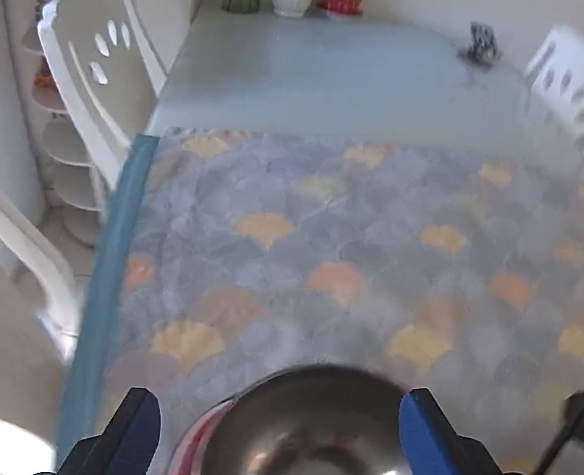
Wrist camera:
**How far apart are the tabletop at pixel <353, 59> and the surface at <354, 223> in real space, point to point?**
Estimated: 48.7 cm.

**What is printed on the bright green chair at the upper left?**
The chair at the upper left is white, not bright green, and it has cut-out openings in its back rather than any visible print.

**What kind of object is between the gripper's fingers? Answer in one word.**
Bowl

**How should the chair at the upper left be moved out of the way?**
Grip it firmly by the frame of its backrest and move it slowly so it doesn't bump the table.

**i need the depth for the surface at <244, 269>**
39.0 cm or so.

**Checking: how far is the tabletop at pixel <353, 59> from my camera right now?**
Roughly 80.7 cm.

